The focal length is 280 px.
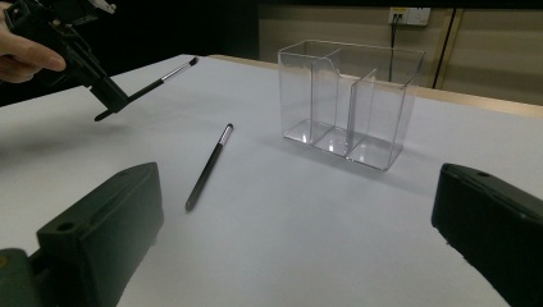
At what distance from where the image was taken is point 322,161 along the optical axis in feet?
0.947

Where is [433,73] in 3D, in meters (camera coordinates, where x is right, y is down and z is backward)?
(0.792, -0.388, -1.348)

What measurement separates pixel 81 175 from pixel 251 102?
239 millimetres

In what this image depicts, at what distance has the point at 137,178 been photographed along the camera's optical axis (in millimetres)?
76

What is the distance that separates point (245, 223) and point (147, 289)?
8.1 centimetres

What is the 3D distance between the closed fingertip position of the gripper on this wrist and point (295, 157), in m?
0.186

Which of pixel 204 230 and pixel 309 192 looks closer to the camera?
pixel 204 230

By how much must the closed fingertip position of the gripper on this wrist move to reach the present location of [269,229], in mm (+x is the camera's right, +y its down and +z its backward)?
(-10, 54, -106)

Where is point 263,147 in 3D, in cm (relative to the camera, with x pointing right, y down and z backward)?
(-0.9, -0.6, -31.9)

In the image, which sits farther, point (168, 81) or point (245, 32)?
point (245, 32)

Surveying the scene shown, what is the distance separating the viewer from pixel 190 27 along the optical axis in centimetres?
106.3

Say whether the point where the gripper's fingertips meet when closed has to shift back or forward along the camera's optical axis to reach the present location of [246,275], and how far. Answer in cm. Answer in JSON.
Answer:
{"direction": "forward", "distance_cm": 7.4}

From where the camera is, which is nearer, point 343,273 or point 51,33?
point 343,273

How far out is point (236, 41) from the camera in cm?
130.2

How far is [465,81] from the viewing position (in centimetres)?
128.2

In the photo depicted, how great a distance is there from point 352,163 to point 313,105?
2.81 inches

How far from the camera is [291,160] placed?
295 millimetres

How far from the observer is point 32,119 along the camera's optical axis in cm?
42.1

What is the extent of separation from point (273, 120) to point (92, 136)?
0.239m

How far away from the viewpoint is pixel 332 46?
0.981 feet

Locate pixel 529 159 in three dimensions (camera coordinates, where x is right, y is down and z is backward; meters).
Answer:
(0.254, 0.006, -0.271)

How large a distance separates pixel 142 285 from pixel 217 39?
1.174 metres

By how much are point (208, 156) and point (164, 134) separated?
86 mm

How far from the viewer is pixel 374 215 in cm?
22.4

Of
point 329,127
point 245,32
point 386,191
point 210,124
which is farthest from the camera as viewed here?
point 245,32

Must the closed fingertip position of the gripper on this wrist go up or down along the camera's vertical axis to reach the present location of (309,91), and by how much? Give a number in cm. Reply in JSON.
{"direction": "up", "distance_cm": 6.8}

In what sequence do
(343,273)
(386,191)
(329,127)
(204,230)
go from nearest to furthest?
(343,273) < (204,230) < (386,191) < (329,127)
